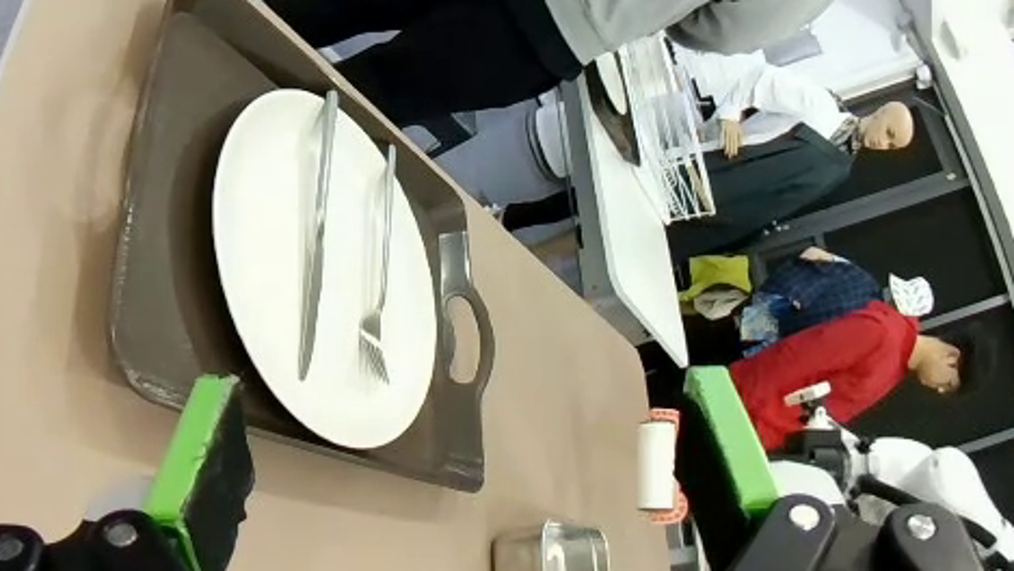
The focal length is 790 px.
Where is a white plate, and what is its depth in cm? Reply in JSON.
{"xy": [269, 161], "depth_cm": 51.2}
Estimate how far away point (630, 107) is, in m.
1.844
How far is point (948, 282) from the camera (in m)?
3.832
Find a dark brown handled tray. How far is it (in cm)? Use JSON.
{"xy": [221, 55], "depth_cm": 52.3}
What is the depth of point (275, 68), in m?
0.561
